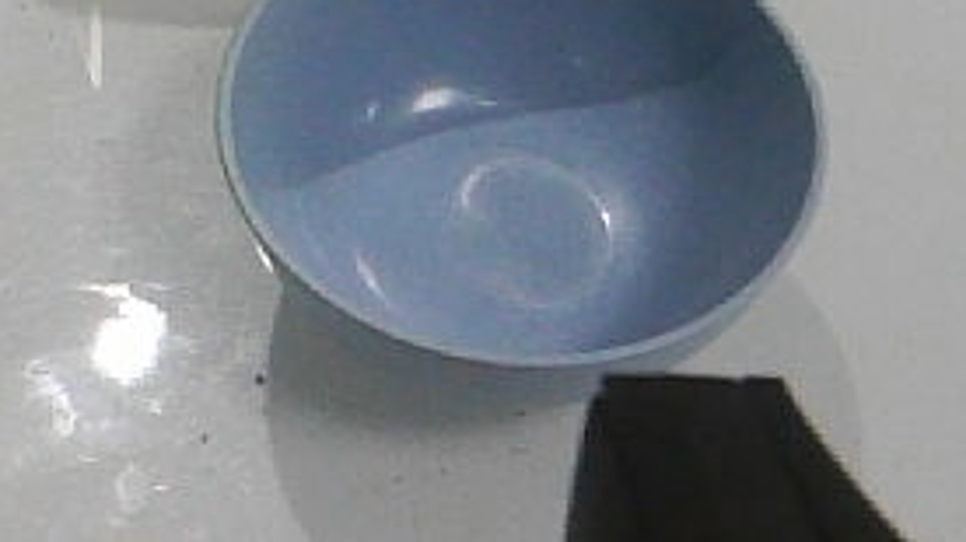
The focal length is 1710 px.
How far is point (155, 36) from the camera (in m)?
0.479
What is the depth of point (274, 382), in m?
0.408
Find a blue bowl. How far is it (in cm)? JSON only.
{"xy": [519, 131], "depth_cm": 43.9}
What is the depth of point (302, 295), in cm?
36.4
